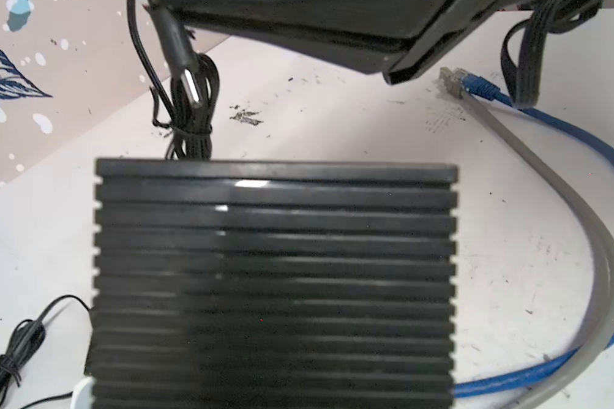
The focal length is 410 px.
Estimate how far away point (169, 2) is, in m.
0.12
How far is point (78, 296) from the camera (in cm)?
31.5
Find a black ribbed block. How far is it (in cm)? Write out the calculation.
Pixel: (270, 352)
Edges: (96, 378), (451, 382)
Size in the image = sqrt((451 - 96)^2 + (382 - 378)^2) = 355 px
True size: about 6.0 cm
Depth = focal length * true size / size in the image = 410 * 6.0 / 355 = 6.9 cm
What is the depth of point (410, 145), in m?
0.35
